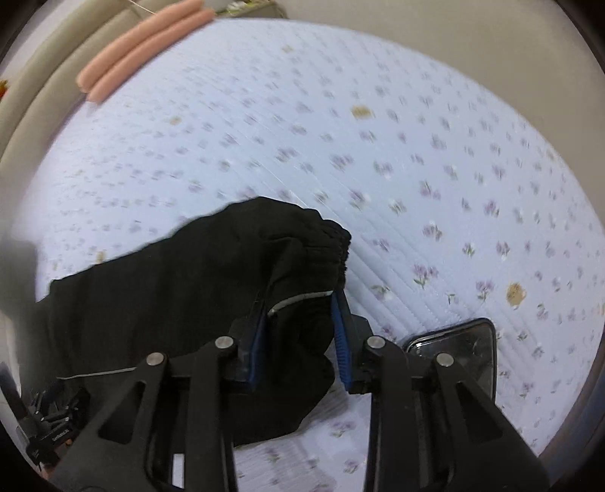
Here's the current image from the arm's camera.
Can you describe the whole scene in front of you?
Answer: A dark piece of clothing lies bunched up on a pale surface covered in a small floral print, with my gripper's jaws at its near edge. A dark, rounded rectangular object is to the right of the jaws. Pinkish, tube-like shapes and a beige padded edge are visible toward the top left.
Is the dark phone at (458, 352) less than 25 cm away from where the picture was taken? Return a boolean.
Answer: true
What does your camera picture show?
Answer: It shows my gripper reaching toward a crumpled dark garment on a white, flower-patterned cloth surface.
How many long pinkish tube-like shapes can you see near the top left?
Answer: Two
